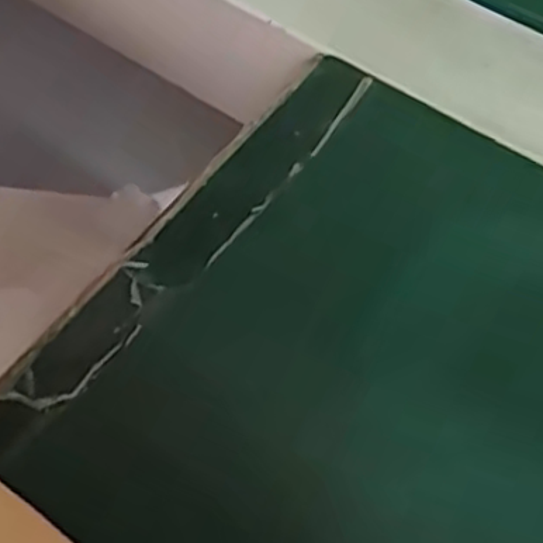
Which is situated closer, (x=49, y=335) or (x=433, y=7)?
(x=49, y=335)

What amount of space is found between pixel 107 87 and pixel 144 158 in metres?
0.05

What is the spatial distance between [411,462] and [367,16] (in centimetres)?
14.1

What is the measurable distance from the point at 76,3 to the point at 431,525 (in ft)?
0.73

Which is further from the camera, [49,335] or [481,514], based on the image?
[481,514]

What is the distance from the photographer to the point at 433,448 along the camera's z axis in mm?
269

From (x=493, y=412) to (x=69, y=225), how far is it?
1.133 feet

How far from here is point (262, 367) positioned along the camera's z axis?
0.894 ft

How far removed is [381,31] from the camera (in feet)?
0.74

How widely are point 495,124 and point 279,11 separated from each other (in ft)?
0.24

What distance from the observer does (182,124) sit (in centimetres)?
46.8

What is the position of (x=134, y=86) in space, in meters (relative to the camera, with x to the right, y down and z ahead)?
(-0.073, -0.099, 0.465)

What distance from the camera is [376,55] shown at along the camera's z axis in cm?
22.5

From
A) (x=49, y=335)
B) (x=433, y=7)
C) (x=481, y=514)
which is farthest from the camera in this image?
(x=481, y=514)

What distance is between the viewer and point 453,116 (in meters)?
0.22

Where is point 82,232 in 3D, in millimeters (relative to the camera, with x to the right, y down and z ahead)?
(-114, -23, 530)

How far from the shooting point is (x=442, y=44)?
0.22 metres

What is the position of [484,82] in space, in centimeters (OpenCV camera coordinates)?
(5.5, -4.8, 21.2)

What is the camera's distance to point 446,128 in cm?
21.9

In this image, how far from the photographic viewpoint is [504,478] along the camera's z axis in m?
0.27

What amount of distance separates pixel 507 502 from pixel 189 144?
278 mm

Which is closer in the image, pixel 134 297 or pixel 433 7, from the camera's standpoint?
pixel 134 297

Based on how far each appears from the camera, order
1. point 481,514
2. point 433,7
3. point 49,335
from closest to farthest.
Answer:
point 49,335, point 433,7, point 481,514
